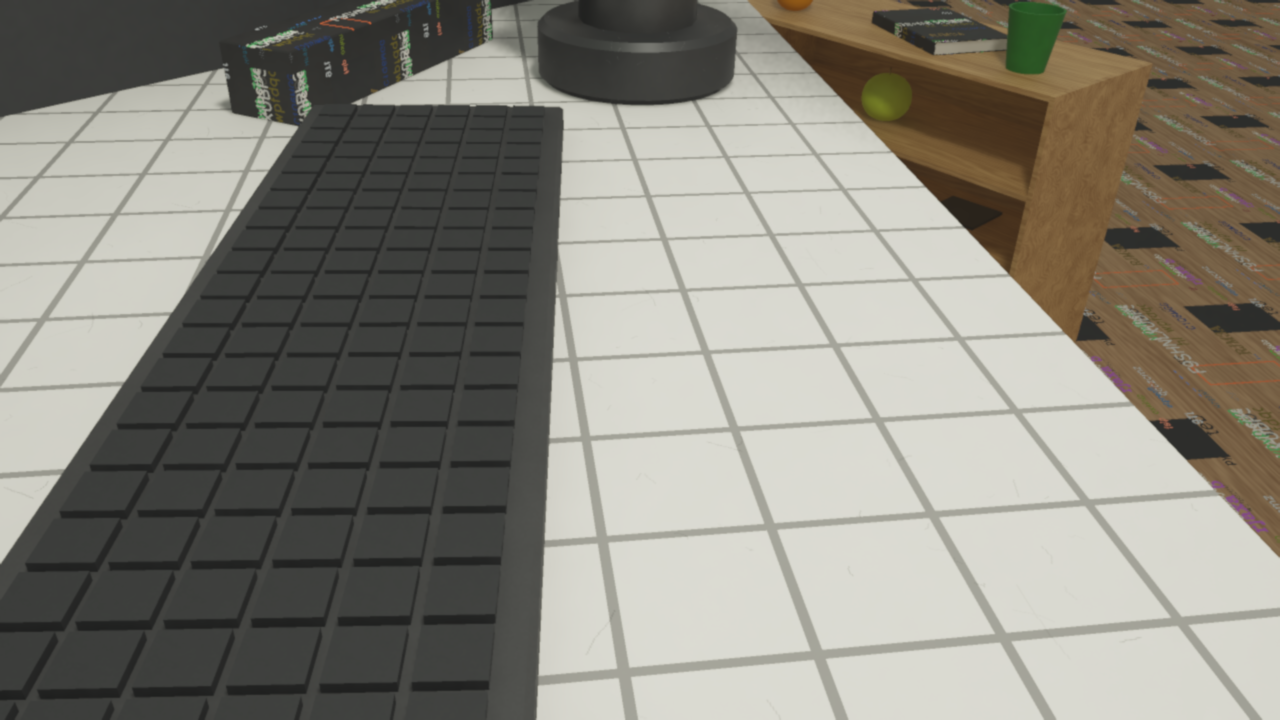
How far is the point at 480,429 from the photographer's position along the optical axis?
0.975ft

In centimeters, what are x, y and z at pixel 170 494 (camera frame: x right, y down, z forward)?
(-12.0, 3.4, 27.0)

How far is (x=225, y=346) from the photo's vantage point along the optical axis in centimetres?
33.8

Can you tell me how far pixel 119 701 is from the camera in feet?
0.714

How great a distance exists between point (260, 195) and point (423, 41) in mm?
232

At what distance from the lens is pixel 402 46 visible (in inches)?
24.36

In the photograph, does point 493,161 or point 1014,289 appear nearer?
point 1014,289

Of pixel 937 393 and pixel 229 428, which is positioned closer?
pixel 229 428

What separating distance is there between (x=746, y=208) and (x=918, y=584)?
24.2cm

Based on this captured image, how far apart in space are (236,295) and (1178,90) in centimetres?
383.0

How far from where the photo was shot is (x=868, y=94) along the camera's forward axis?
1554 mm

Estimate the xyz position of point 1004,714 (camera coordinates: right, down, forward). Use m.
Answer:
(0.082, 0.080, 0.237)

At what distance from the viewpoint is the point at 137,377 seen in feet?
1.055

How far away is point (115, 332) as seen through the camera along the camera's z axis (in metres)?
0.371

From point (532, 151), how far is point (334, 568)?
27.8 cm

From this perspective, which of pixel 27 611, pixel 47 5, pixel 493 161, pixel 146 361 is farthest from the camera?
pixel 47 5

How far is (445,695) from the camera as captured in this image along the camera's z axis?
217 millimetres
